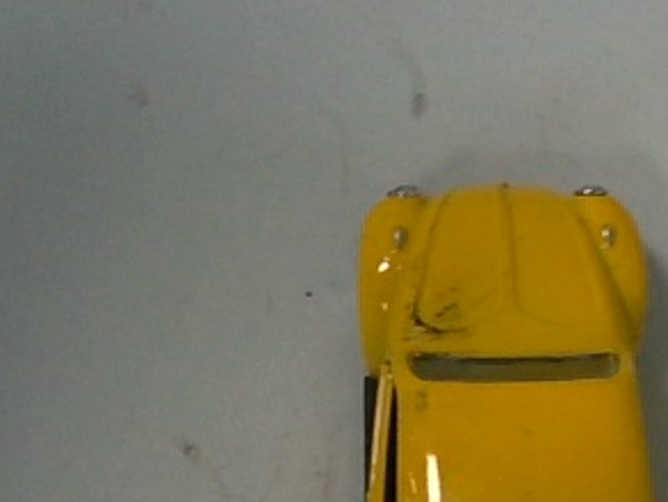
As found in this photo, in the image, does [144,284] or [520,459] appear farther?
[144,284]

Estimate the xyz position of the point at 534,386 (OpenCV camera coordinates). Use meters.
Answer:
(0.028, 0.019, 0.124)

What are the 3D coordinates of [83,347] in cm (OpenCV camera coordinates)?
(-4.5, 1.8, 17.1)

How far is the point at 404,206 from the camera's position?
151 millimetres

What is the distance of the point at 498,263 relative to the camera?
0.137 metres

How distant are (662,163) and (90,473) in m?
0.123

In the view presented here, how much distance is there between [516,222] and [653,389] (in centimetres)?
4.7

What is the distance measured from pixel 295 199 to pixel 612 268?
6.5 centimetres

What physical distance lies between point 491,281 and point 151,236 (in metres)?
0.072

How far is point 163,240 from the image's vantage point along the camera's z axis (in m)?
0.178

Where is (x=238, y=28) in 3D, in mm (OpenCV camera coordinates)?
(-19, -45, 195)

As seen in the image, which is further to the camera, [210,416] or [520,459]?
[210,416]

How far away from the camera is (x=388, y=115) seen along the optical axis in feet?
0.608

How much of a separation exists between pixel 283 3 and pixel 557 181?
2.66 inches

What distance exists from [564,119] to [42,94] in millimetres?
103

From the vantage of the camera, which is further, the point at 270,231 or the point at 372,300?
the point at 270,231

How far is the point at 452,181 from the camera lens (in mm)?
179

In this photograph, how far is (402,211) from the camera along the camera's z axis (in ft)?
0.493

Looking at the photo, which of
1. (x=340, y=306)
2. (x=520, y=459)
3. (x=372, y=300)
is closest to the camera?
(x=520, y=459)

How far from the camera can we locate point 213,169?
18.3 centimetres

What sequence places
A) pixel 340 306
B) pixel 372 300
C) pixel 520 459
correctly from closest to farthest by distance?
pixel 520 459
pixel 372 300
pixel 340 306

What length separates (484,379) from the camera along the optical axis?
125 millimetres

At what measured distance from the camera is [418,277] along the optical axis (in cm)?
13.8
